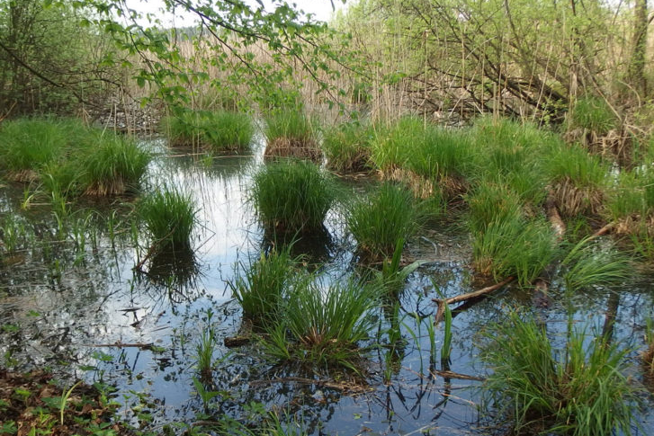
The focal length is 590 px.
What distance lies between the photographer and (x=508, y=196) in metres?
5.47

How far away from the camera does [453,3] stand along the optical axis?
8.12 m

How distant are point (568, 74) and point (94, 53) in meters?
8.67

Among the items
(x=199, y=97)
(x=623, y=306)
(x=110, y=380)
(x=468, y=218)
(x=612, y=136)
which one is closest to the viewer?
(x=110, y=380)

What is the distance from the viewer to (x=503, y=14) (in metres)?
8.22

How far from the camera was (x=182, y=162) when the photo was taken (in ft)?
31.6

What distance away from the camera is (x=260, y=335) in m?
3.64

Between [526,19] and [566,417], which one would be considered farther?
[526,19]

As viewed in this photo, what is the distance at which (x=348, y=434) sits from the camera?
2.79m

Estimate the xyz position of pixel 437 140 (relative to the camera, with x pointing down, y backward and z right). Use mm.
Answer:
(-888, -6771, 1270)

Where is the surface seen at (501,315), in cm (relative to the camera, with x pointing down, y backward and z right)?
(65, -395, 117)

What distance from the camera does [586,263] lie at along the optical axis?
4.43 meters

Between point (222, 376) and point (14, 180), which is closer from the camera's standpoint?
point (222, 376)

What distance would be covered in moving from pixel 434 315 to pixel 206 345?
1.55 m

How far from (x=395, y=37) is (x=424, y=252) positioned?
421 cm

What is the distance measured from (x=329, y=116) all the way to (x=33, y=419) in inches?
320

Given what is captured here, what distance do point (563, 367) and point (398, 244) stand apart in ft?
5.98

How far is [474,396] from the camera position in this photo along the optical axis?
3051mm

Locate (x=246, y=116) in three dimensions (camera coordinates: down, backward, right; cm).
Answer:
(-191, -1106, -150)

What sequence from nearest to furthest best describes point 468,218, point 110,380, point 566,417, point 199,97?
point 566,417
point 110,380
point 468,218
point 199,97

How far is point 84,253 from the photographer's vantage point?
17.1ft

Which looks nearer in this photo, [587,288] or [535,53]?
[587,288]

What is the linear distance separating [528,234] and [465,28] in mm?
4672
